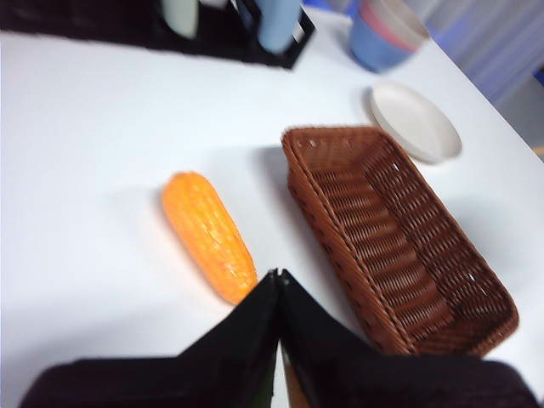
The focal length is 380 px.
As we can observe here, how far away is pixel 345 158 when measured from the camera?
494 millimetres

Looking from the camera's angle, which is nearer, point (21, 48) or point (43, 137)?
point (43, 137)

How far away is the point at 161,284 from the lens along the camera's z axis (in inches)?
12.78

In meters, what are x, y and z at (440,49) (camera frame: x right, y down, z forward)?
(0.454, -0.434, 1.087)

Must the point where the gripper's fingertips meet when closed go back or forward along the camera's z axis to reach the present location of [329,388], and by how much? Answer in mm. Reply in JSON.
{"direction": "back", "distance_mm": 72}

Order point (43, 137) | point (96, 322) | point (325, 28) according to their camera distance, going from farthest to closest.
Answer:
point (325, 28) → point (43, 137) → point (96, 322)

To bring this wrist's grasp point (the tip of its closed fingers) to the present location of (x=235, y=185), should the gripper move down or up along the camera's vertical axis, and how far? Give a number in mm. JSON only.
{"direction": "up", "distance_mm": 48}

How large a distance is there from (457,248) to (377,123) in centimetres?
29.4

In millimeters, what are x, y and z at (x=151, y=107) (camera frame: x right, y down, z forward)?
(-144, -110, 438)

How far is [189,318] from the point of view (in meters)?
0.32

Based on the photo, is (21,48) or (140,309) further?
(21,48)

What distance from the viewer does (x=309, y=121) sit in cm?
57.1

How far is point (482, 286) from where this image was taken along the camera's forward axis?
1.379ft

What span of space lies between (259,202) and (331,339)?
0.34 meters

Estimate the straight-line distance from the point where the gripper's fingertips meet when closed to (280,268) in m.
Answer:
0.26

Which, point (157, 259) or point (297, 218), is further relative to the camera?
point (297, 218)

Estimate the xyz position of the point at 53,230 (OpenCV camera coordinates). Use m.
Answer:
(-0.180, 0.021, 0.310)

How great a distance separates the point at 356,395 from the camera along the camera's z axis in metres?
0.05

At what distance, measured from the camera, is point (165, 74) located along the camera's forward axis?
484mm

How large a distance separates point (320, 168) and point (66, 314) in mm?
308

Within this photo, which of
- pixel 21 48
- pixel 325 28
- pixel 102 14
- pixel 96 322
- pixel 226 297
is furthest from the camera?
pixel 325 28

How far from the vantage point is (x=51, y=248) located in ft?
0.99

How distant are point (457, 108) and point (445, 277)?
22.57 inches

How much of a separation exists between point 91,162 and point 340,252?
0.813 ft

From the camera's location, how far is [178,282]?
1.091ft

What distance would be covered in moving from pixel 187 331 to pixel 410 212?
30.1cm

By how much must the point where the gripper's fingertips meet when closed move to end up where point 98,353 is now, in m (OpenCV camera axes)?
(-0.128, 0.079, 0.142)
